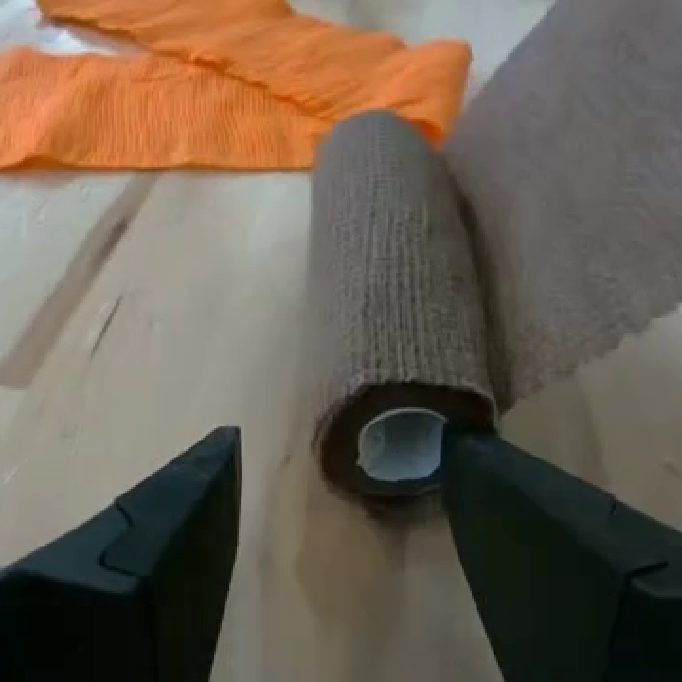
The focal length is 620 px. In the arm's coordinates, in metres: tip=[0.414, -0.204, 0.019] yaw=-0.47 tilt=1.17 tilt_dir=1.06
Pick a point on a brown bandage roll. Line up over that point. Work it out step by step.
Brown bandage roll: pixel (404, 313)
Going straight down, the gripper lands at: (335, 453)
Error right in the image ≈ 0.012 m
Error up in the image ≈ 0.021 m
Image right, in the arm's axes = (cos(yaw), sin(yaw)) = (cos(-0.47), sin(-0.47)) = (0.892, -0.453)
Image up, in the arm's axes = (-sin(yaw), cos(yaw)) = (0.453, 0.892)
Move = error right × image right + error up × image up = 0.012 × (0.892, -0.453) + 0.021 × (0.453, 0.892) = (0.020, 0.013) m
New position = tip + move = (0.414, -0.204) + (0.020, 0.013) = (0.434, -0.191) m
Distance to move = √(0.020² + 0.013²) = 0.024 m
Lined up before the move (within 0.02 m)? 0.024 ≥ 0.02, so no
